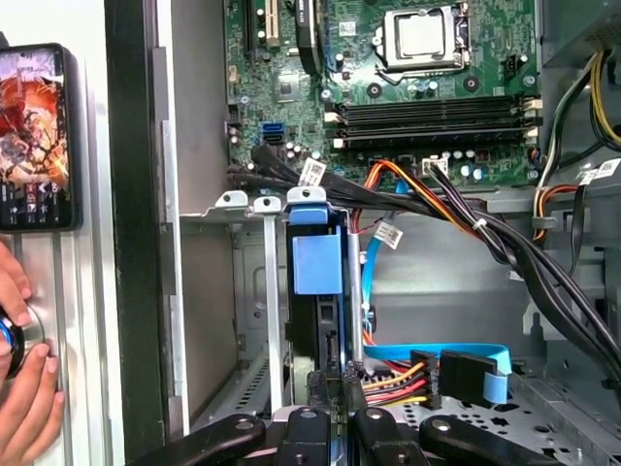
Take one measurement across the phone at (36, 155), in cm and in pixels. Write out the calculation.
Real span ≈ 16.5 cm
Endpoints: (31, 46), (40, 230)
Span in the image = √((40 - 31)² + (230 - 46)²) = 184 px
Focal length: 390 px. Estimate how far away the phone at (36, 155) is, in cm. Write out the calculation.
Distance from the camera = focal length · real span / span in the image = 390 · 16.5 / 184 = 35.0 cm
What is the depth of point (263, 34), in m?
0.305
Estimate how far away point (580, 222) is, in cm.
23.0
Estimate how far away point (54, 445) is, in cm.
35.6
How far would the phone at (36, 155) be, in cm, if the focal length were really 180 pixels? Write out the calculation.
Distance from the camera = focal length · real span / span in the image = 180 · 16.5 / 184 = 16.1 cm
